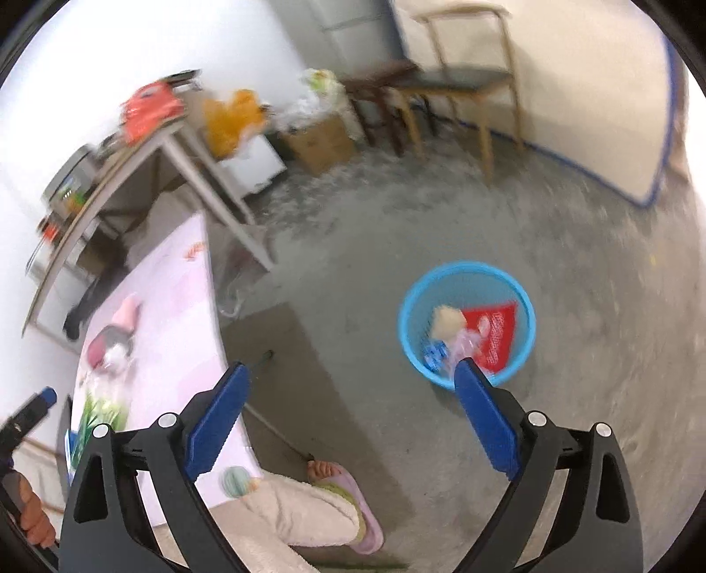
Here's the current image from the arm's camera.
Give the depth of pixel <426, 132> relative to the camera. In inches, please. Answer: Its depth is about 51.1 in.
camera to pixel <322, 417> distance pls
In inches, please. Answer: It's 26.2 in away.
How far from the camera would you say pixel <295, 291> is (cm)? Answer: The depth is 97.2 cm.
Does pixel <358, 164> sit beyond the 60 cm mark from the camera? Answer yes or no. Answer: Yes.
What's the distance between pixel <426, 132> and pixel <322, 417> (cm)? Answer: The distance is about 146.9 cm.
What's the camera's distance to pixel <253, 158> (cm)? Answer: Close to 143.7 cm.
